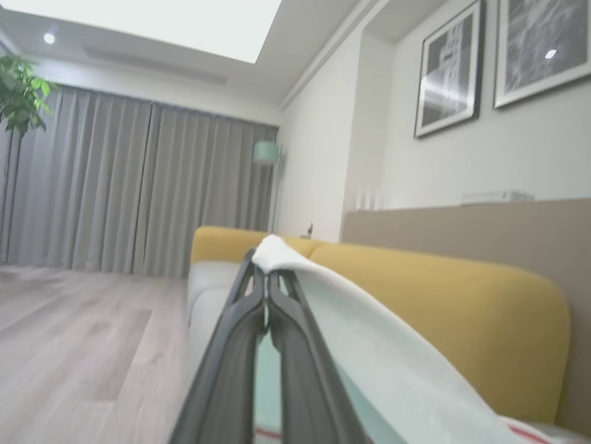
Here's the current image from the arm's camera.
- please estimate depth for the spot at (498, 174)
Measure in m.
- 1.39 meters
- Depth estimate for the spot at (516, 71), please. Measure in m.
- 1.34 meters
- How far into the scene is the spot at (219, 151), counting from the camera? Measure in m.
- 3.74 meters
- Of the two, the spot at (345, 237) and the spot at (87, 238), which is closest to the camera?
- The spot at (345, 237)
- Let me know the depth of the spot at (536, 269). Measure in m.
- 0.94 meters
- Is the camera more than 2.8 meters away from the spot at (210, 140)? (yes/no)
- Yes
